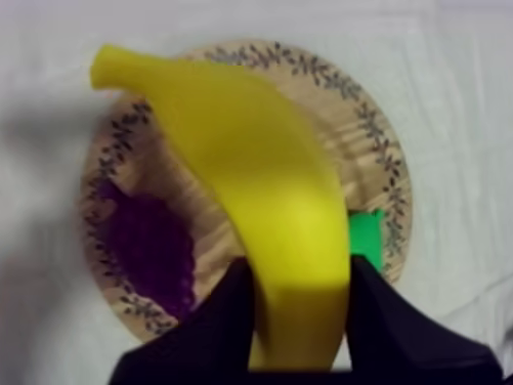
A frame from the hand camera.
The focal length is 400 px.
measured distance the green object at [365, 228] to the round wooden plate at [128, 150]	22 cm
